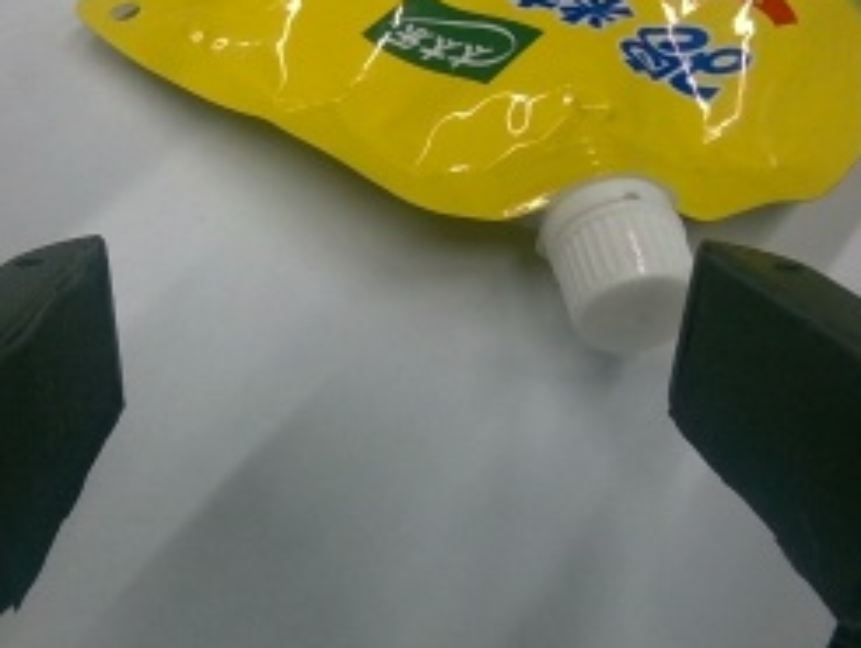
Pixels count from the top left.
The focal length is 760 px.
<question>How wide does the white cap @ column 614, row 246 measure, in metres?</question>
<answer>0.019</answer>
